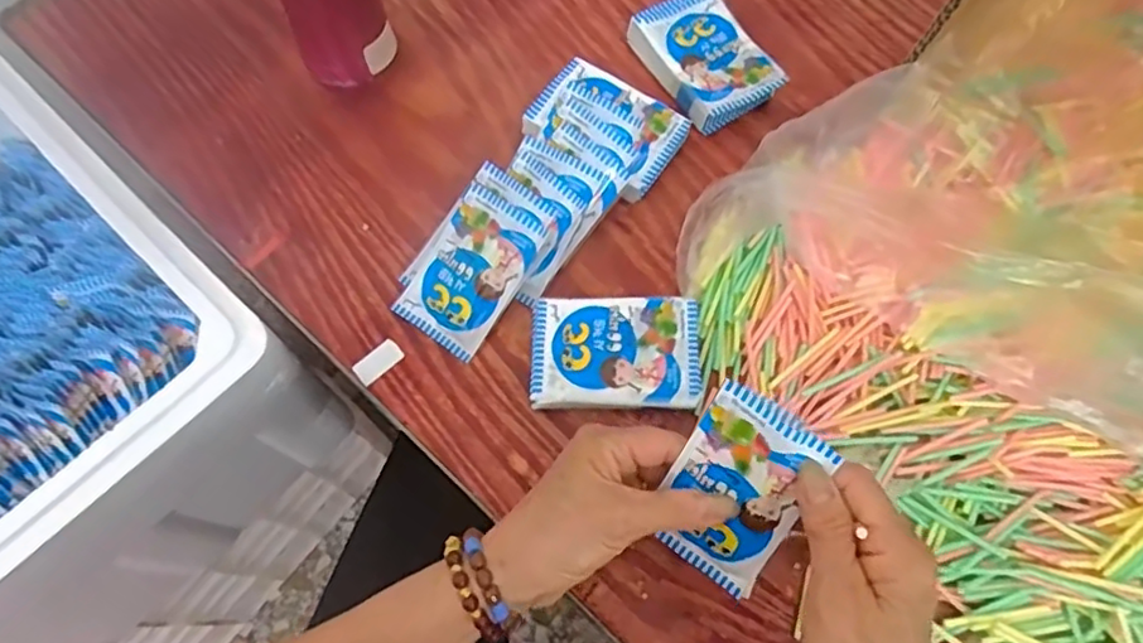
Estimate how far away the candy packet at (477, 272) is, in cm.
47.7
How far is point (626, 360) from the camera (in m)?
0.450
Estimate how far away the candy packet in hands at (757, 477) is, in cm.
35.6
